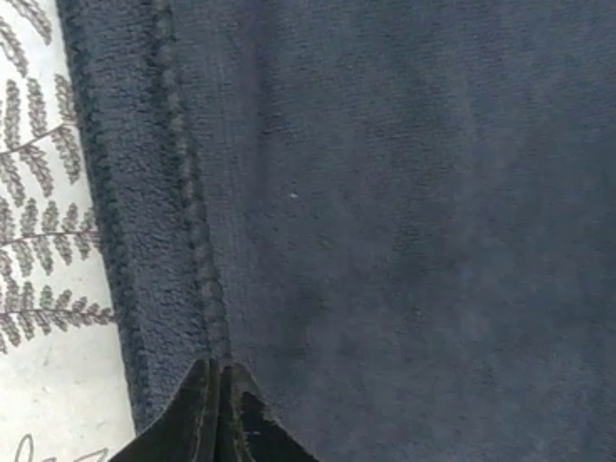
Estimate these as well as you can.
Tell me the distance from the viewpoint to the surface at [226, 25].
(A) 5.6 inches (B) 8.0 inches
(A) 5.6 inches

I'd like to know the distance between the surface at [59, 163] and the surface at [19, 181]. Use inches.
0.4 inches

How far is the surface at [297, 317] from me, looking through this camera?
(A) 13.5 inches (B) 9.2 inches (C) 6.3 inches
(C) 6.3 inches

